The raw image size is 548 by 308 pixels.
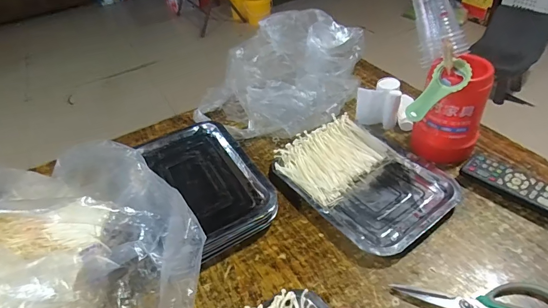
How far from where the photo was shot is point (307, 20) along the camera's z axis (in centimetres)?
69.4

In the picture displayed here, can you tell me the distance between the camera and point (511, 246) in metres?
0.445

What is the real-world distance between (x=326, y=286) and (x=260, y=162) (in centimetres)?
24.5

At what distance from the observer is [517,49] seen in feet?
5.065

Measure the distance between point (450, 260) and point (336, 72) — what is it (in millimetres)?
370

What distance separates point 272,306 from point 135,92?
216.9cm

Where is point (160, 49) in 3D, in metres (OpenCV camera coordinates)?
(-0.813, -0.755, 2.521)

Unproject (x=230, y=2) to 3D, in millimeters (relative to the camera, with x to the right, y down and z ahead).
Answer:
(-307, -1074, 2487)

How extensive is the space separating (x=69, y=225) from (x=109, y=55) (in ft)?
7.972

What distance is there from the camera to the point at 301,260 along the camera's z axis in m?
0.462

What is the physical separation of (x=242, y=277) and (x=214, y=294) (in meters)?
0.040

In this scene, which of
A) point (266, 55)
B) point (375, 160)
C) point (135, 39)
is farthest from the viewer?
point (135, 39)

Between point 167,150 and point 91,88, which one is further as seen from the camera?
point 91,88

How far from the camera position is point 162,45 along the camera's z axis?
8.333 feet

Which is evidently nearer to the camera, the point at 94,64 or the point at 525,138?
the point at 525,138

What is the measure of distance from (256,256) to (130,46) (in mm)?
2550

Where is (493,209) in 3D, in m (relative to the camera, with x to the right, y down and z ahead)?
(0.300, 0.076, 0.485)

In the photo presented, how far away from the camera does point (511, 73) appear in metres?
1.582

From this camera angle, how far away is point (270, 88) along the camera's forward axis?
24.56 inches

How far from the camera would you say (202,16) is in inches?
103.78

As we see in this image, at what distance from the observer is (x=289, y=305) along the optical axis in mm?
330

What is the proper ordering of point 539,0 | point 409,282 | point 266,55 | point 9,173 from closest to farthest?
point 9,173, point 409,282, point 266,55, point 539,0

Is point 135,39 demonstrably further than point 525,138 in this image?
Yes
